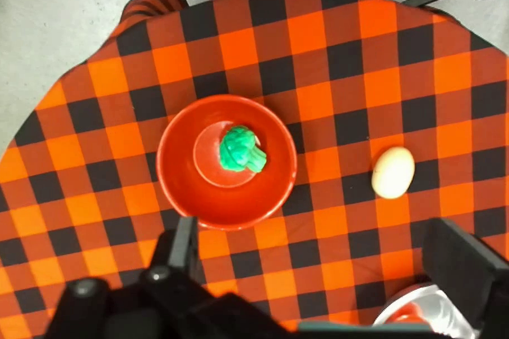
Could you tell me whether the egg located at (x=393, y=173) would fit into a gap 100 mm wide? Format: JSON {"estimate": true}
